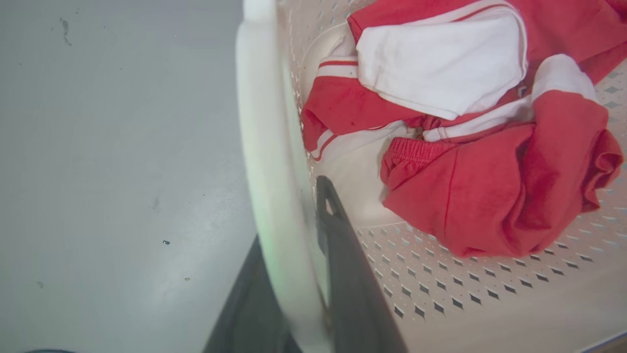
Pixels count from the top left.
1. Find the depth of the point at x=399, y=150. Answer in m. Just the number.
0.227
2. checking depth order, the point at x=456, y=208 or the point at x=334, y=157 nearer the camera?
point at x=456, y=208
3. At what distance from the camera does the point at x=477, y=215 appear? Answer in m. Just the number.
0.183
4. Tell me the distance between the point at x=364, y=163 and the point at x=358, y=181. Answer in m. Just the number.
0.020
5. Guess how far the point at x=358, y=181 is from the lens. Answer in m. Just the number.
0.255
